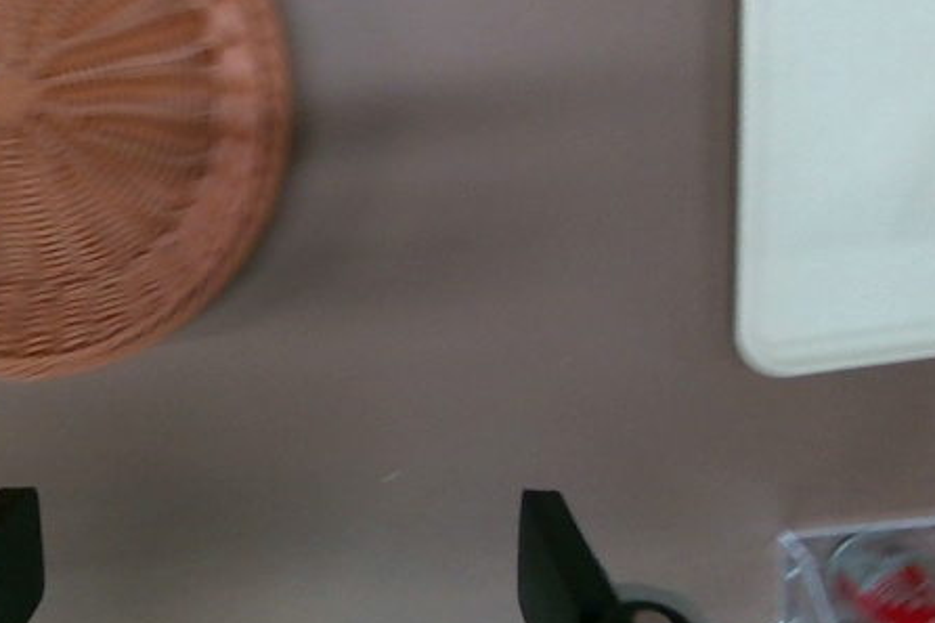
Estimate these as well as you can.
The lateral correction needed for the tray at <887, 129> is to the right.
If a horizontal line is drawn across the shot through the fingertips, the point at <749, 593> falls below it.
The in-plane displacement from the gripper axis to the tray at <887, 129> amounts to 31.0 centimeters to the right and 6.6 centimeters up.
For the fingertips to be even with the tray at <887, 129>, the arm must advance 29.2 centimeters.
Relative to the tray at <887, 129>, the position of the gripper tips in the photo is lower.
